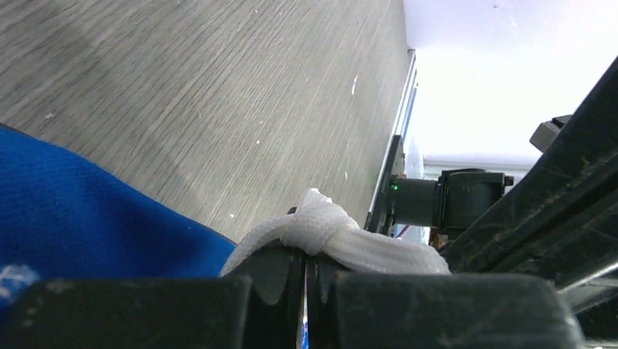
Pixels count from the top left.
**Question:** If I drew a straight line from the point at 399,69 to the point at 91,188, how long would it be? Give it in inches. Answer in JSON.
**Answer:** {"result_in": 21.5}

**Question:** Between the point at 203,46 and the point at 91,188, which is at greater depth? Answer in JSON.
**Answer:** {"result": "point at 203,46"}

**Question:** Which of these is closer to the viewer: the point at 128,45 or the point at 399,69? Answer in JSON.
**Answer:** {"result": "point at 128,45"}

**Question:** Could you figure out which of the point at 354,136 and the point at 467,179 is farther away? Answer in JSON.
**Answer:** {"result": "point at 467,179"}

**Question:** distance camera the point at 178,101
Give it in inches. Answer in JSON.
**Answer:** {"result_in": 6.2}

